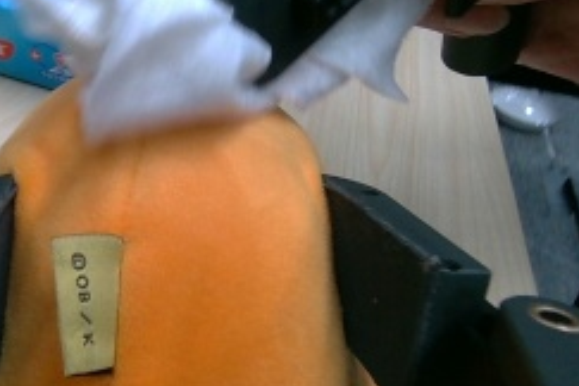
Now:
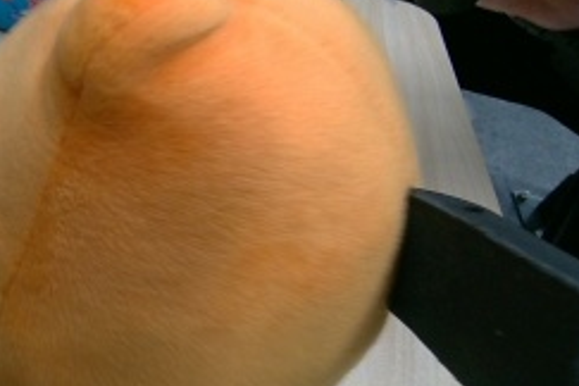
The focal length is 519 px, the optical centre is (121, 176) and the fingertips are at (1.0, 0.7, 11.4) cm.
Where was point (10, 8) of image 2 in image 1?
[40, 66]
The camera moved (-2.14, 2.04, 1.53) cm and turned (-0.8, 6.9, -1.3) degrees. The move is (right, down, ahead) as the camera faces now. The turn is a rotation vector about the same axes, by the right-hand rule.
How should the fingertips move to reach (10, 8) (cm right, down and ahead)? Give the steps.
In image 1: (40, 66)
Lens distortion: small
With the camera's turn undone = (40, 66) rotated by (0.8, -6.9, 1.3) degrees = (-23, 53)
Shift in y = 53 - 8 = 45 px
Pixels from centre = 53 - 176 = -123 px
Depth = (focal length * move down - pixels from centre * move ahead) / shift = (519 * 2.04 - (-123) * 1.53) / 45 = (1058.76 - (-188.19)) / 45 = 1246.95 / 45 = 27.7 cm
Right of the camera = (x - centre x) * depth / focal length = (10 - 121) * 27.7 / 519 = -5.9 cm
Down from the camera = (y - centre y) * depth / focal length = (8 - 176) * 27.7 / 519 = -9.0 cm
Offset = (right, down, depth) - fingertips = (-5.9, -9.0, 27.7) - (1.0, 0.7, 11.4) = (-6.9, -9.7, 16.3) cm
Between the fingers? no
